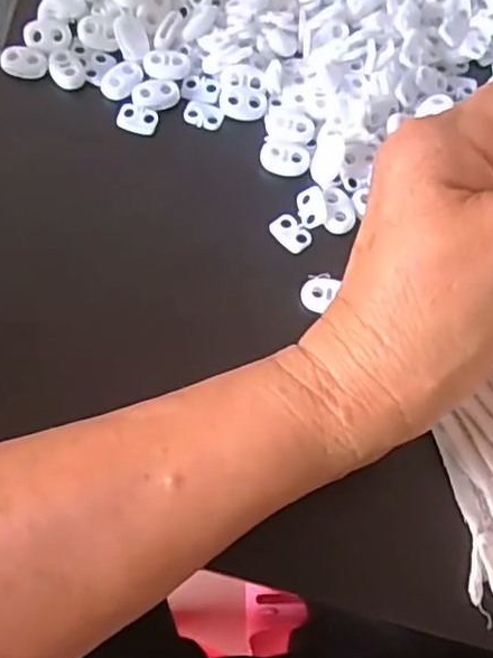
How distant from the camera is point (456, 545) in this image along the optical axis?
10.17 inches

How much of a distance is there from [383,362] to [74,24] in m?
0.247

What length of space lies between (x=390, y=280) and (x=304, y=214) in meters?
0.120

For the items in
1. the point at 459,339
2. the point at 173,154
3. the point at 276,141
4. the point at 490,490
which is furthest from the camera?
the point at 173,154

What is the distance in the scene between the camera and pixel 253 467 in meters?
0.198

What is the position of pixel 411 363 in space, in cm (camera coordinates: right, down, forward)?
(4.7, 1.0, 19.5)

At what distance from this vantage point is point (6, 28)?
0.336 m

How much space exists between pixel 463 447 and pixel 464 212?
10.8 centimetres

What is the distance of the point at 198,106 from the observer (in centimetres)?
32.9

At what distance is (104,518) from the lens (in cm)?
19.7

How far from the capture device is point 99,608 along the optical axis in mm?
199

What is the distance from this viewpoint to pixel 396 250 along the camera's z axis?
198mm

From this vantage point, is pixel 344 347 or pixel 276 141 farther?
pixel 276 141

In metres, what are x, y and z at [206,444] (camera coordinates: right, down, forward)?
(-0.012, 0.034, 0.199)

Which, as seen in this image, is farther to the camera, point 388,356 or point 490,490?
point 490,490

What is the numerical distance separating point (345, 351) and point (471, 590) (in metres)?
0.114

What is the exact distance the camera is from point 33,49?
332mm

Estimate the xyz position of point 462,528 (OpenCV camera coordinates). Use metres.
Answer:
(0.083, 0.077, 0.260)

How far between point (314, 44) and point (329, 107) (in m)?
0.036

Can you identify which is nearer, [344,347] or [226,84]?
[344,347]

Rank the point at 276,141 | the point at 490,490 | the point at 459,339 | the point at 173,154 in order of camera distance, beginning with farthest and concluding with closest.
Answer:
the point at 173,154 > the point at 276,141 > the point at 490,490 > the point at 459,339

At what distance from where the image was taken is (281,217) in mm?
308

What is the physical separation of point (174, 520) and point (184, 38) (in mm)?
243
